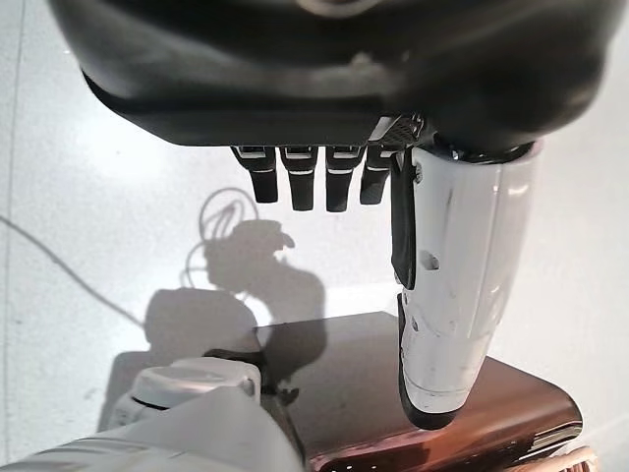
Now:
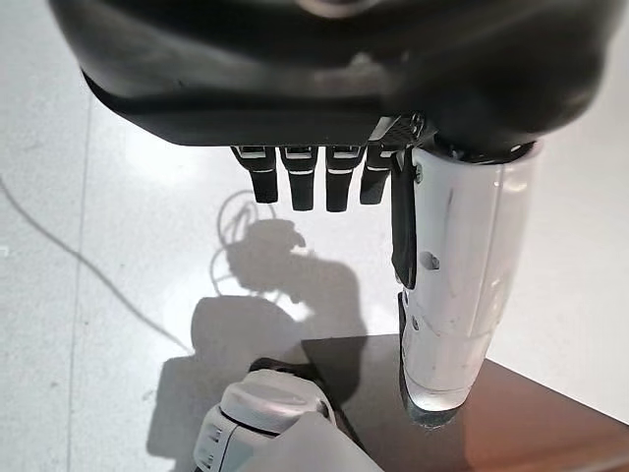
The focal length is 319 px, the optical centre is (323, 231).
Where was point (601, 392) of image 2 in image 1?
[545, 358]
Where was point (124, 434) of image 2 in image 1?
[67, 434]
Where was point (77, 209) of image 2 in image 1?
[3, 203]
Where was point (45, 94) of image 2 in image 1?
out of view
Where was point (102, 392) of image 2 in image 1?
[40, 393]
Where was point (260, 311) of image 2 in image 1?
[209, 300]
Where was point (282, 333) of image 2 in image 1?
[233, 321]
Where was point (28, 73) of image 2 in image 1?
out of view
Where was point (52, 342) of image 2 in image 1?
out of view
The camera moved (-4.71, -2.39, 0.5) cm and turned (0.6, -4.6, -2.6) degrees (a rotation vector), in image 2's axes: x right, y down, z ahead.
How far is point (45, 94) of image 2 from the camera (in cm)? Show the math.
In image 1: out of view, so can't triangulate
Depth ≈ 53.4 cm
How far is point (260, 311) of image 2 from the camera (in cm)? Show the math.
In image 1: (209, 300)
Lens distortion: small
Corrected for the turn = (209, 300) rotated by (-0.6, 4.6, 2.6) degrees = (234, 297)
Parallax in x = 234 - 260 = -26 px
Pixels from centre = 234 - 323 = -89 px
Depth = (focal length * move right - pixels from centre * move ahead) / parallax = (319 * (-4.71) - (-89) * 0.5) / (-26) = (-1502.49 - (-44.5)) / (-26) = -1457.99 / (-26) = 56.1 cm
